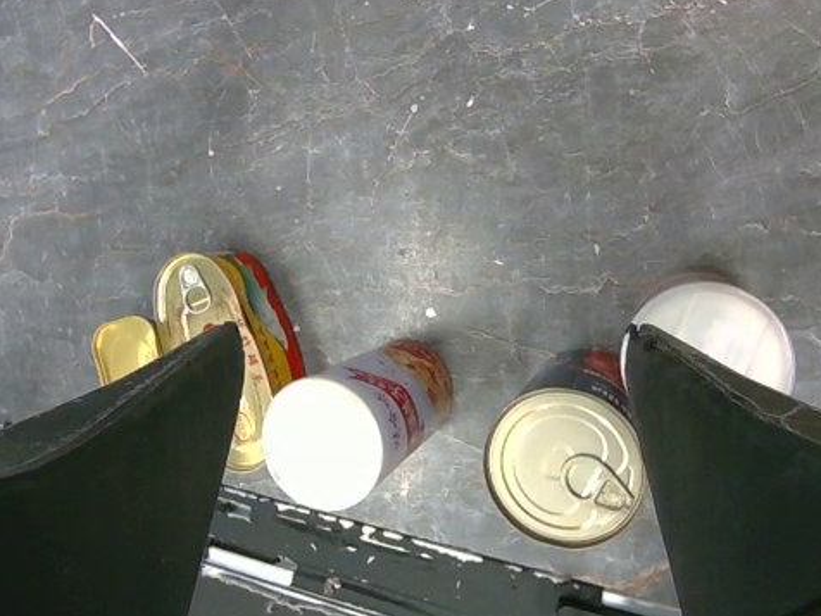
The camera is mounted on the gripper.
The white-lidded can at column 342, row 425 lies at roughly 0.321 metres from the camera.
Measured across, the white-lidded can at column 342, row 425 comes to 0.062 metres.
